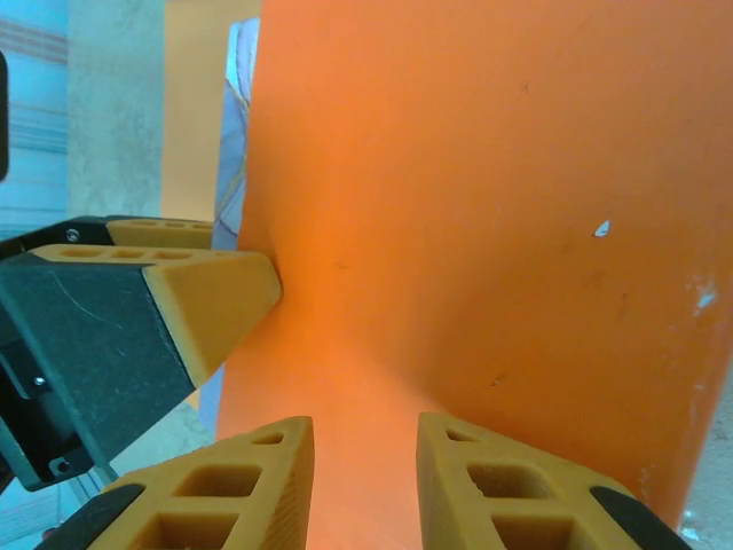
The spot at (624,454) is how far from the camera? No need to be exact.
=> 3 inches
Pick the nearer of the spot at (731,172) and the spot at (282,342).
A) the spot at (282,342) B) the spot at (731,172)
=> B
Let me know the depth of the spot at (593,455).
A) 3 inches B) 11 inches C) 6 inches
=> A
How far does the camera sit from the spot at (176,186)?
A) 3 inches B) 6 inches C) 13 inches
=> C
Need depth of the spot at (657,142) from the camera.
A) 2 inches B) 3 inches
=> B
